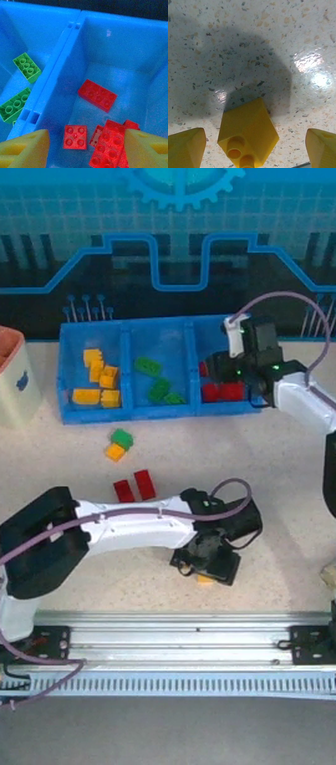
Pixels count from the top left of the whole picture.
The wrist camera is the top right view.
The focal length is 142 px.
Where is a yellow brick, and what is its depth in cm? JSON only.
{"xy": [250, 131], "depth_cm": 8.3}
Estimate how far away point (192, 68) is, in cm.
9.0
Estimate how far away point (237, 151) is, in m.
0.080
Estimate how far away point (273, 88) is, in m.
0.100
